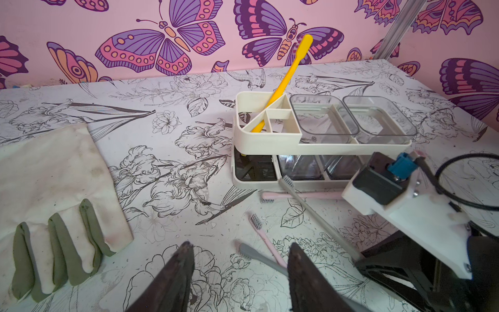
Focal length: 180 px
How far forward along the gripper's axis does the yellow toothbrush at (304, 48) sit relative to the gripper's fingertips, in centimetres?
It's 17.4 cm.
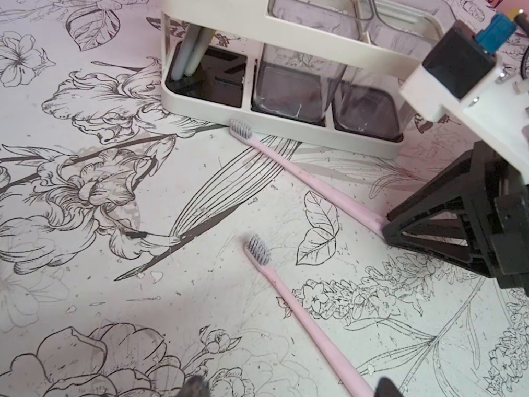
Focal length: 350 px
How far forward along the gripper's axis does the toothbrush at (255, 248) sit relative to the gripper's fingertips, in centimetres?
It's 13.1 cm.
